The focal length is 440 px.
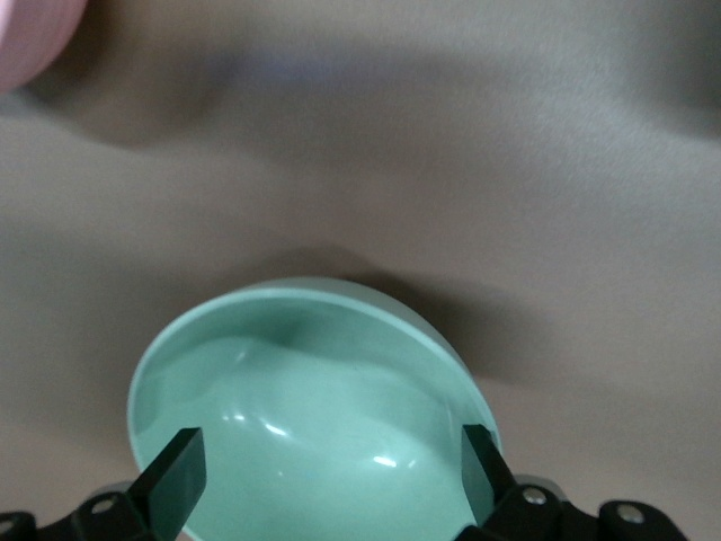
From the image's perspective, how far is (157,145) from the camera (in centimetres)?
18.4

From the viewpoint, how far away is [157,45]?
169 millimetres

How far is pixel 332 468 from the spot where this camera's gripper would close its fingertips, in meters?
0.052

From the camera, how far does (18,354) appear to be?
0.242 m

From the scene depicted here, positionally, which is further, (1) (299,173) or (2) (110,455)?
(2) (110,455)

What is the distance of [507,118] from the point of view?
0.509ft

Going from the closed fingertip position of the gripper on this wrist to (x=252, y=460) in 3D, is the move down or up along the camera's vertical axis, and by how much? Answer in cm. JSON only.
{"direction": "down", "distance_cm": 2.6}

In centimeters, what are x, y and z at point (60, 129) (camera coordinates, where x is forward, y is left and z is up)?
(19.0, 13.4, 6.3)

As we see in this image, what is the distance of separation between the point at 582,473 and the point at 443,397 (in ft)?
0.261

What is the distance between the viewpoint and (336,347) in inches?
7.52

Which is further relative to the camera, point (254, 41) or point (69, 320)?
point (69, 320)

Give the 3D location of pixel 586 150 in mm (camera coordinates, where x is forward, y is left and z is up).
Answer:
(153, -79, 43)

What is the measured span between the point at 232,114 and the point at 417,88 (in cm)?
7.4

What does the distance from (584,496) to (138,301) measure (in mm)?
234

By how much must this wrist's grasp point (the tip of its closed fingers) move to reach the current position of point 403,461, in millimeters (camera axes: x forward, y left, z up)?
(35, -29, -27)

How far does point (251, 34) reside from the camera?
0.161m

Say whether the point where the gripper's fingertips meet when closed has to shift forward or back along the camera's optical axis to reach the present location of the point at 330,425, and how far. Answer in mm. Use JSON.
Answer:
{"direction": "forward", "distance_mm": 41}

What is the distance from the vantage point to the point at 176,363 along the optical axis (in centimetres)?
16.9

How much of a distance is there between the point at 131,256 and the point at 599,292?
20.7cm

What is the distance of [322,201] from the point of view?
0.179 m

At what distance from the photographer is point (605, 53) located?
0.142 metres

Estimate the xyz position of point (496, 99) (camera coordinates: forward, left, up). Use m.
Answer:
(0.154, -0.047, 0.061)

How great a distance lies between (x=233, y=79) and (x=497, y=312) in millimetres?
141

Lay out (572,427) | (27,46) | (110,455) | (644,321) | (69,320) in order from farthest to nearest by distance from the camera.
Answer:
(110,455)
(69,320)
(572,427)
(644,321)
(27,46)

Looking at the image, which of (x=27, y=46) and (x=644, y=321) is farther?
(x=644, y=321)

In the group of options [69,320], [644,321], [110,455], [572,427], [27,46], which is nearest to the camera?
[27,46]

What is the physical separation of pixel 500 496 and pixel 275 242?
128 millimetres
